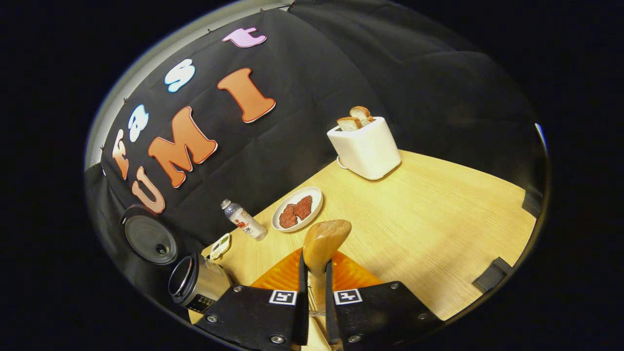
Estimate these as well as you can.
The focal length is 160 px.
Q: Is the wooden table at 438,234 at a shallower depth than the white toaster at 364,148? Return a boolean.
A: true
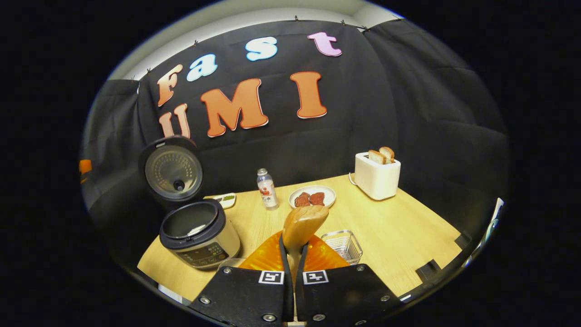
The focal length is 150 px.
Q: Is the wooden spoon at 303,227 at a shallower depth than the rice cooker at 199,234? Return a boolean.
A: true
